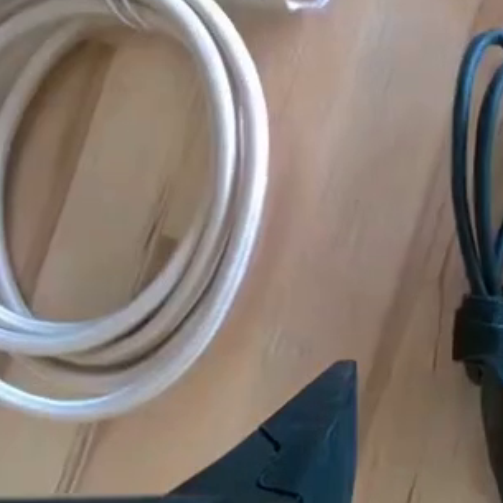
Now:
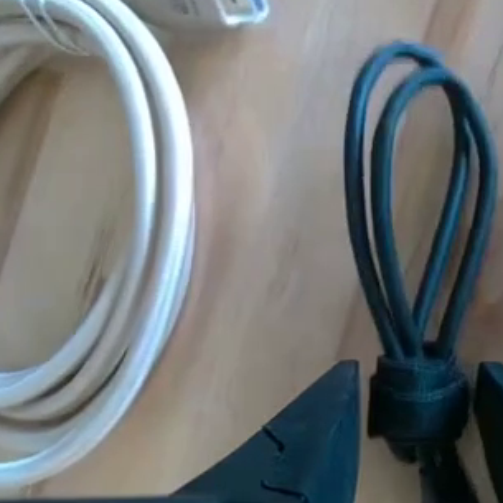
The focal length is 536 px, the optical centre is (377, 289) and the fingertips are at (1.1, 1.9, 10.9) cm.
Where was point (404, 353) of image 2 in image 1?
[488, 291]
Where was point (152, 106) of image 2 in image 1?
[231, 80]
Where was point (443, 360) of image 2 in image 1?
out of view
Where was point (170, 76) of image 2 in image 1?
[245, 53]
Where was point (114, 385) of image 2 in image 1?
[188, 332]
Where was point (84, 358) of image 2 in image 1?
[155, 310]
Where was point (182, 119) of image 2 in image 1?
[259, 93]
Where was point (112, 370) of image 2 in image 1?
[183, 319]
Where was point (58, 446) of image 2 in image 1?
[128, 388]
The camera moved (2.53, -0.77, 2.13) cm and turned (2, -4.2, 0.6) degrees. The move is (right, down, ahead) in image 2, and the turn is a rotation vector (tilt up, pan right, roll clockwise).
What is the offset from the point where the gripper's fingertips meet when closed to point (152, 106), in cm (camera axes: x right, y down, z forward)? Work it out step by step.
Match in image 1: (231, 80)
Lens distortion: small
With the camera's turn undone = (231, 80) rotated by (-2, 4.2, -0.6) degrees = (272, 106)
Disparity in x = 272 - 152 = 120 px
Pixels from centre = 272 - 377 = -105 px
Depth = (focal length * move right - pixels from centre * move ahead) / disparity = (536 * 2.53 - (-105) * 2.13) / 120 = (1356.08 - (-223.65)) / 120 = 1579.73 / 120 = 13.2 cm
Right of the camera = (x - centre x) * depth / focal length = (152 - 377) * 13.2 / 536 = -5.5 cm
Down from the camera = (y - centre y) * depth / focal length = (106 - 289) * 13.2 / 536 = -4.5 cm
Offset = (right, down, depth) - fingertips = (-5.5, -4.5, 13.2) - (1.1, 1.9, 10.9) = (-6.6, -6.4, 2.3) cm
If I closed now, would that point be between the fingertips? no
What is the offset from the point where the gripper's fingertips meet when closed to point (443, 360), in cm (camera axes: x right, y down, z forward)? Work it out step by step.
Match in image 1: out of view, so can't triangulate
Depth ~ 10.8 cm
Right of the camera = (x - centre x) * depth / focal length = (443 - 377) * 10.8 / 536 = 1.3 cm
Down from the camera = (y - centre y) * depth / focal length = (360 - 289) * 10.8 / 536 = 1.4 cm
Offset = (right, down, depth) - fingertips = (1.3, 1.4, 10.8) - (1.1, 1.9, 10.9) = (0.2, -0.5, -0.1) cm
If I closed now, would that point be between the fingertips? yes
